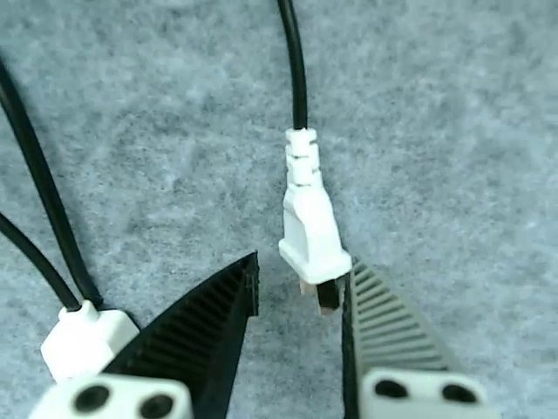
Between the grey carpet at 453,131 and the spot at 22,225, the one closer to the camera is the grey carpet at 453,131.
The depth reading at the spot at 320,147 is 0.12m.
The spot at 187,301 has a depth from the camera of 0.10m.
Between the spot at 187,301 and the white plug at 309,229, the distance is 0.04m.
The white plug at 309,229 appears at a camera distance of 0.11m.
